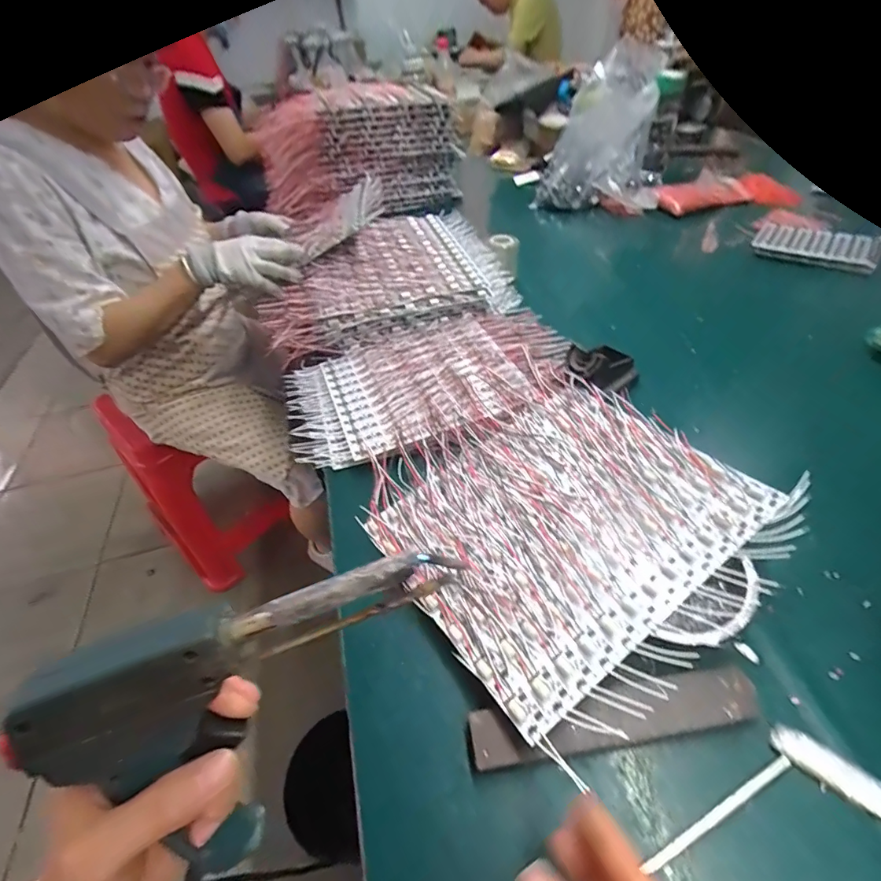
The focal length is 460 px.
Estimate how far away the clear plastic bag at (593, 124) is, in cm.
90.0
